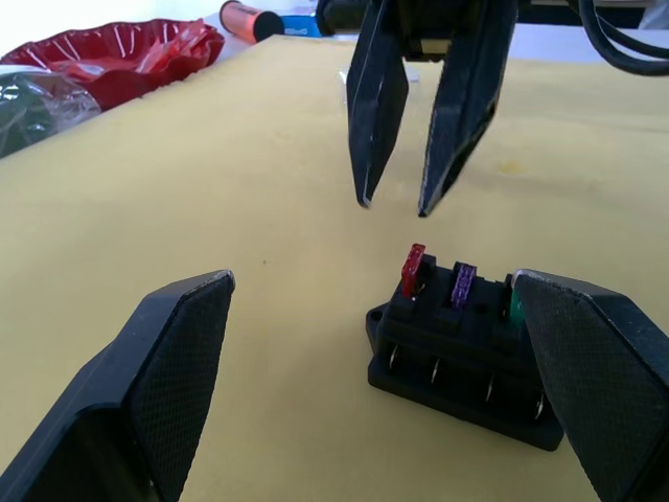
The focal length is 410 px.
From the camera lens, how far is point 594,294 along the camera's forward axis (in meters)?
0.077

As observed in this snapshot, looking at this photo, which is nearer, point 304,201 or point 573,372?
point 573,372

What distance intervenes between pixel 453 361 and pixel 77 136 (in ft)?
1.198

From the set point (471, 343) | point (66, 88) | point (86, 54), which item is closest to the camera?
point (471, 343)

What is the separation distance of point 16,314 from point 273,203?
13.9 centimetres

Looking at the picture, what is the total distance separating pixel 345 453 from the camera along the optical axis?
134 mm

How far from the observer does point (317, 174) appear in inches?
10.87

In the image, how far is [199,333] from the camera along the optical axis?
7.9cm

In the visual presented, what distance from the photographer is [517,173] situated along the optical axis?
263mm

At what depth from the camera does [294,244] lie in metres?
0.220

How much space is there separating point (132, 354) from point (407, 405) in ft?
0.362

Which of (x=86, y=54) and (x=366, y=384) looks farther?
(x=86, y=54)

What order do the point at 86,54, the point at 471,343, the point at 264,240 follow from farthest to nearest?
the point at 86,54
the point at 264,240
the point at 471,343

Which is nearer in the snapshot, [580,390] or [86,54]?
[580,390]

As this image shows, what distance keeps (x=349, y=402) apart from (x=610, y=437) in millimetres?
94

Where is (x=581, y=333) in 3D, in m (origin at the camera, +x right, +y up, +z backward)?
(0.046, -0.015, -0.076)

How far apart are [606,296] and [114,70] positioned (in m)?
0.465

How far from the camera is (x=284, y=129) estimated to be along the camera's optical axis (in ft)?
1.107

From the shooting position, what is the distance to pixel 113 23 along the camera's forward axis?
55.1 centimetres

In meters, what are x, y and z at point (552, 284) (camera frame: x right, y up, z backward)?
(0.046, -0.008, -0.088)

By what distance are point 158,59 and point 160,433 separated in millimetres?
473

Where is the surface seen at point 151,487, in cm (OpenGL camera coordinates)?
(-2.8, -3.6, -6.3)

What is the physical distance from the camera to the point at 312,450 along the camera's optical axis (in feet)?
0.441
